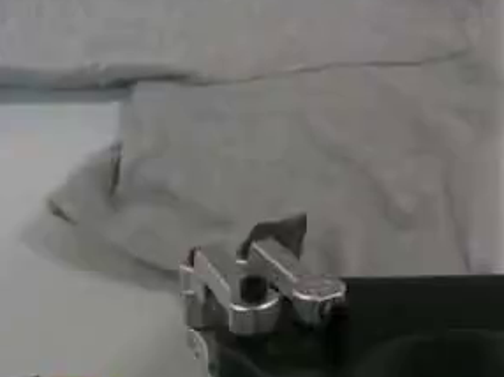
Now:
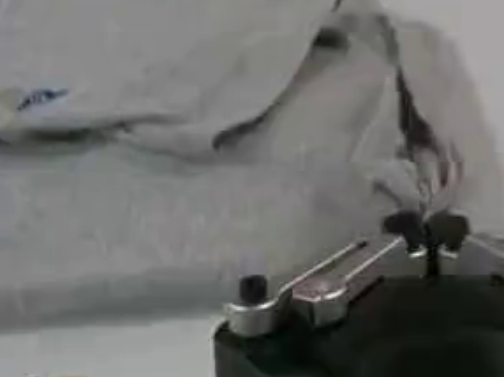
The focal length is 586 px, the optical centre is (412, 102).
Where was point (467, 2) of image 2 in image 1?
out of view
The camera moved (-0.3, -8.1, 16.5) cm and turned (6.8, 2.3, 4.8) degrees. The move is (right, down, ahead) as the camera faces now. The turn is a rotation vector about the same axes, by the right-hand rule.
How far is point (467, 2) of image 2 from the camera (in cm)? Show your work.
In image 1: out of view, so can't triangulate
Depth ≈ 43.4 cm
